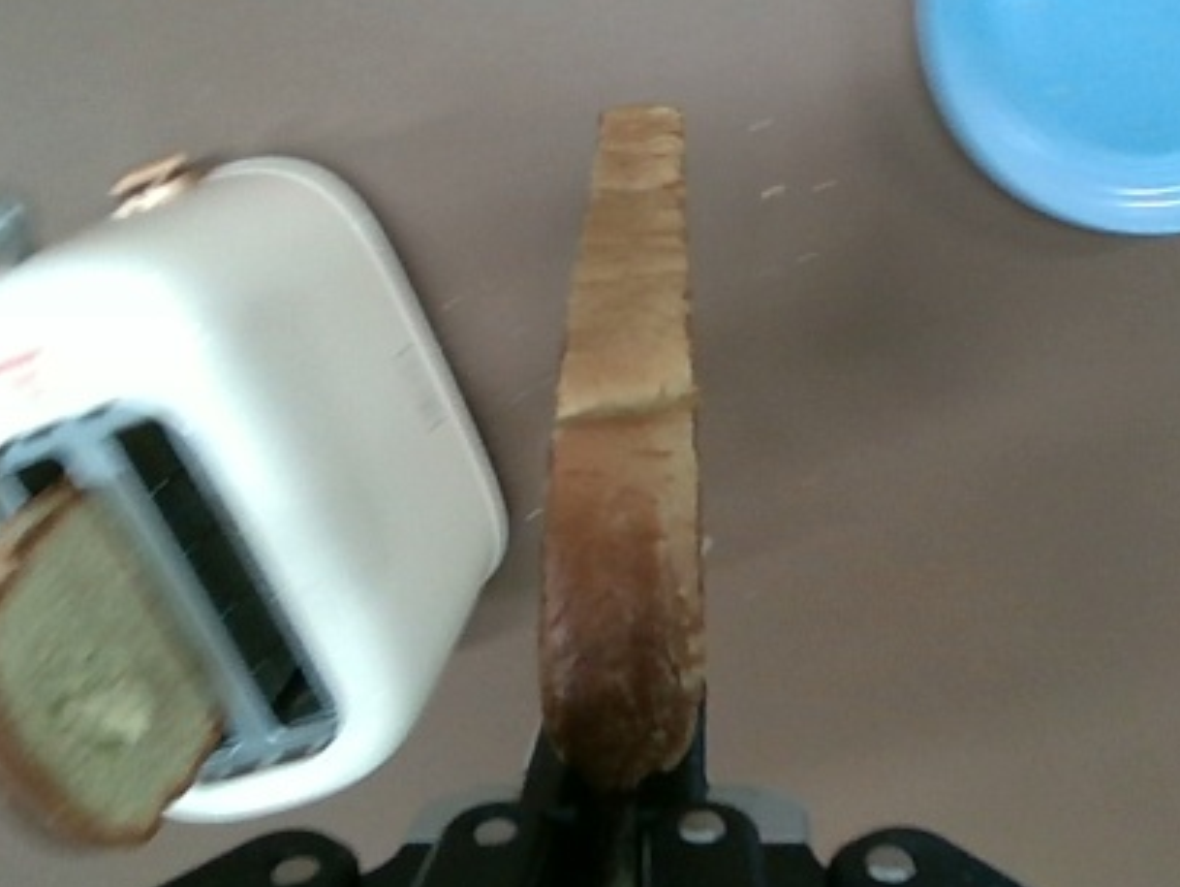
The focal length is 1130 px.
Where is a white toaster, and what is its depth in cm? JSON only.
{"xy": [216, 359], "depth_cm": 37.1}
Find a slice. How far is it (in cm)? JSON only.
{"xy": [88, 713], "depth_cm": 35.9}
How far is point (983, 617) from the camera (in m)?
0.563
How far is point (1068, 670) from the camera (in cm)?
56.9
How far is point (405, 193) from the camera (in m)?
0.513
